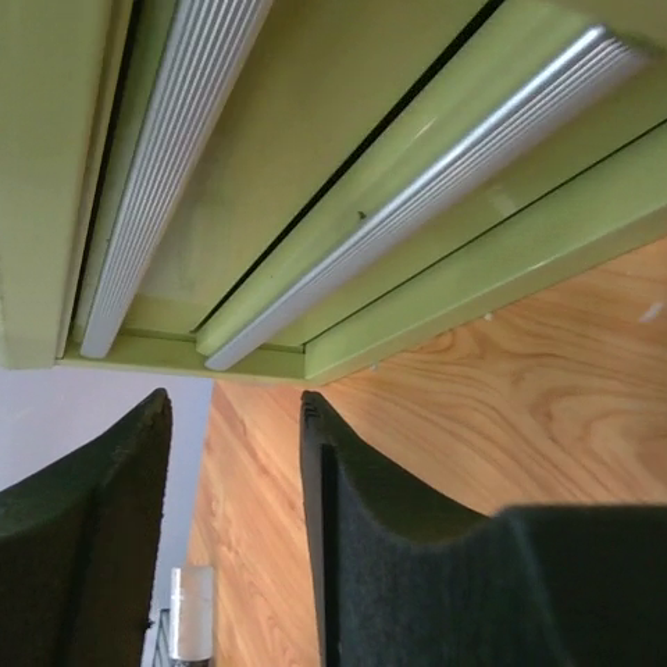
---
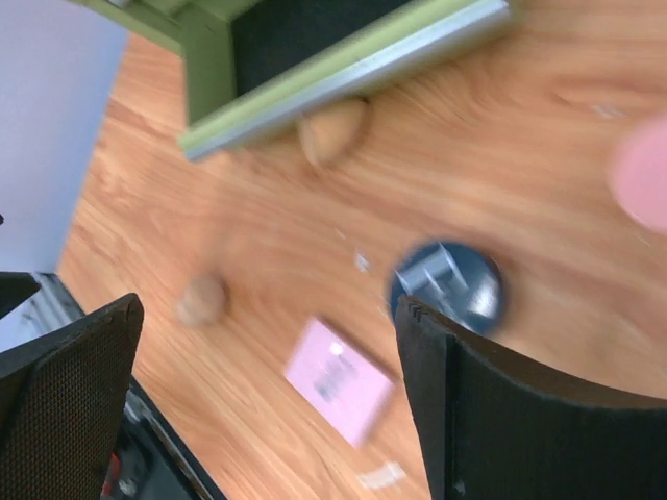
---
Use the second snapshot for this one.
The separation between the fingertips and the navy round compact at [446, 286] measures 127 mm.
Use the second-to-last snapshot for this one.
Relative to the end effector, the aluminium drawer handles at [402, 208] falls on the right.
